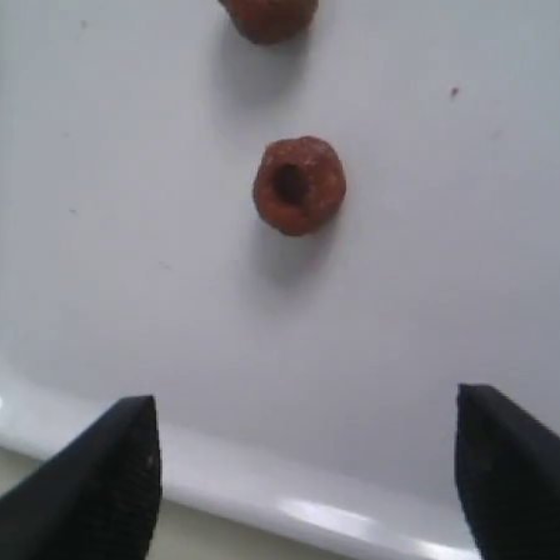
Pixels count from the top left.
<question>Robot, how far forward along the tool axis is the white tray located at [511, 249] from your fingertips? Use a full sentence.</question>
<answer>Depth-wise, along the approach, the white tray located at [511, 249] lies in front of the fingers by 5.1 cm.</answer>
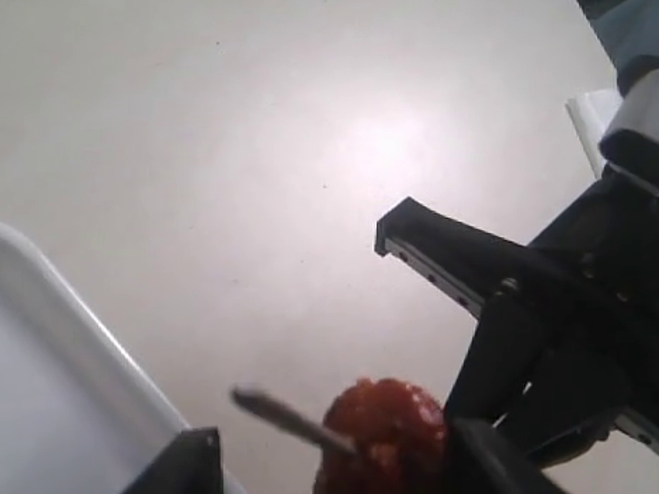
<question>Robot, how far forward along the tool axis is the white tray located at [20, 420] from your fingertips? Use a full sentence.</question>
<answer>Depth-wise, along the approach, the white tray located at [20, 420] lies in front of the fingers by 10.0 cm.</answer>
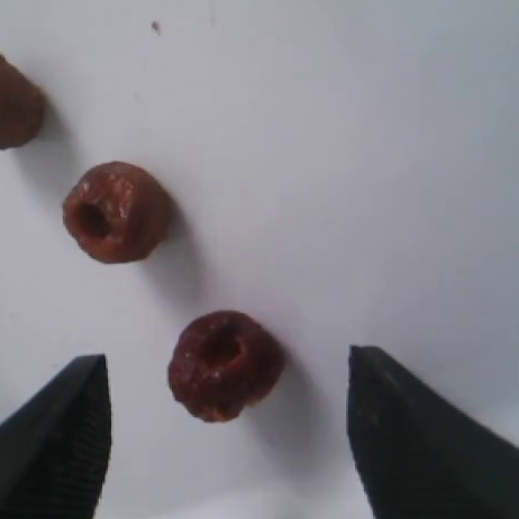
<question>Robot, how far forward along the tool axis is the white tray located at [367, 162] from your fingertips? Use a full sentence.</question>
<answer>Depth-wise, along the approach, the white tray located at [367, 162] lies in front of the fingers by 1.5 cm.</answer>
